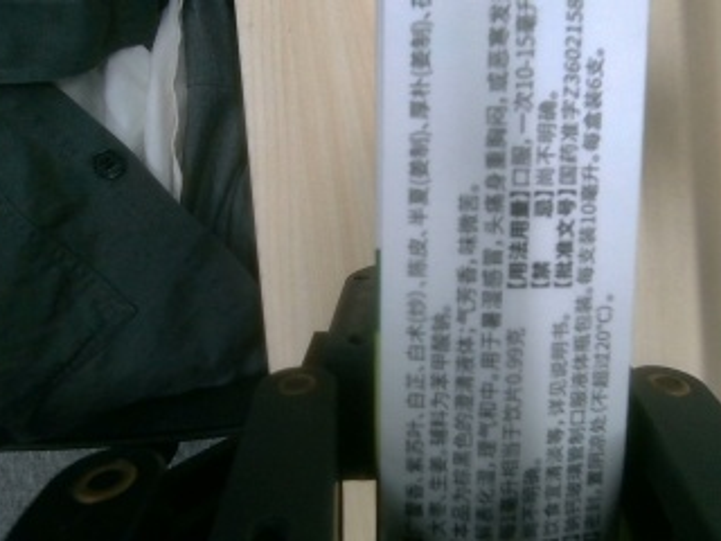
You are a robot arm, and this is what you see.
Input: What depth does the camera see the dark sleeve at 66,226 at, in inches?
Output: The depth is 10.9 in.
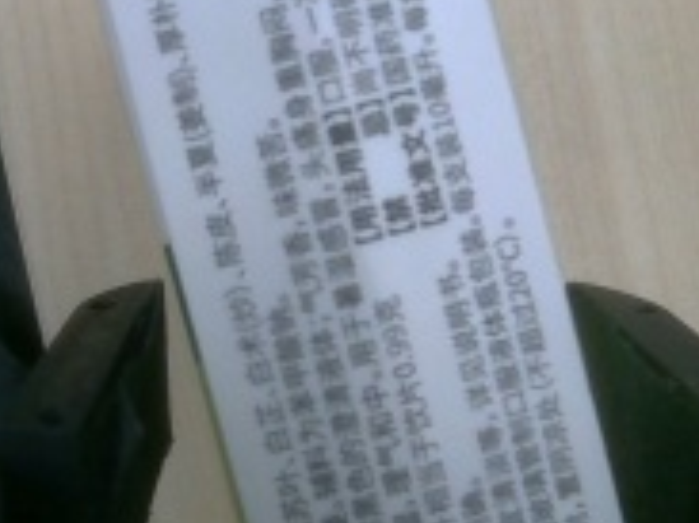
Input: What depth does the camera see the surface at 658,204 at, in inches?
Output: The depth is 6.3 in.
